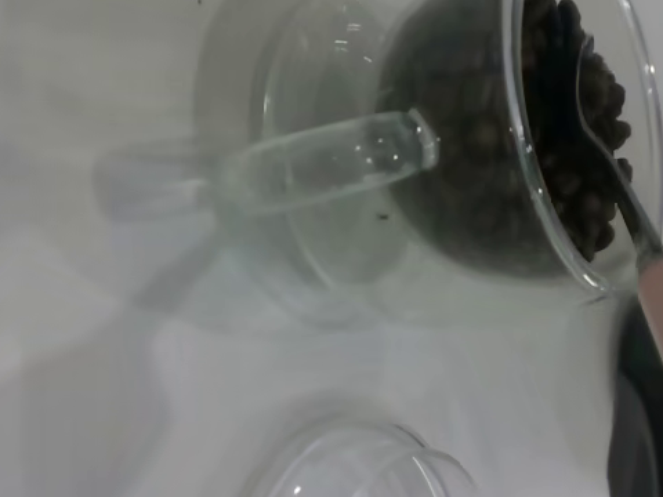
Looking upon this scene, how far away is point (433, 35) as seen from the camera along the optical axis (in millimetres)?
185

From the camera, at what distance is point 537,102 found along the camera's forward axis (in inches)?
7.94

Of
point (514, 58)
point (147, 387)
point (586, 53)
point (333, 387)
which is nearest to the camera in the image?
point (514, 58)

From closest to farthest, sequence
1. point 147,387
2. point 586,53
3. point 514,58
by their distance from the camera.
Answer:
point 514,58 < point 147,387 < point 586,53

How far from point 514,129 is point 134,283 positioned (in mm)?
89

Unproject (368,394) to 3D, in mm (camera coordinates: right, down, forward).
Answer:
(11, 42, 246)

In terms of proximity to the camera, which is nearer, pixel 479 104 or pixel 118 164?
pixel 479 104

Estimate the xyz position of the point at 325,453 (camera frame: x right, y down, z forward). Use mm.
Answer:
(-2, 55, 229)

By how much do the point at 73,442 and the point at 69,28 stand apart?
0.09 m

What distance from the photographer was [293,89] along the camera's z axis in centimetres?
23.2

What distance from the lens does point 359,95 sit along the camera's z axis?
247mm

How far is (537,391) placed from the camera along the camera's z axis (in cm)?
32.1

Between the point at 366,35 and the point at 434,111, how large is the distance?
0.292ft

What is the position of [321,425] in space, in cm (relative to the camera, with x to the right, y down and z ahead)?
(-0.3, 4.8, 22.9)

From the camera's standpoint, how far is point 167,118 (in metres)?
0.20

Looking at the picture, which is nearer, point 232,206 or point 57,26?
point 57,26

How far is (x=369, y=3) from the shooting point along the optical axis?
265 millimetres

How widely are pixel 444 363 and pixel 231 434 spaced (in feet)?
0.30

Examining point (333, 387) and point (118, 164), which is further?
point (333, 387)

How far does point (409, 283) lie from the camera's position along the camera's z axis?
0.875ft

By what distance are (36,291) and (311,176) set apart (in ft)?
0.19

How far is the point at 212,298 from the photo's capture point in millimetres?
206
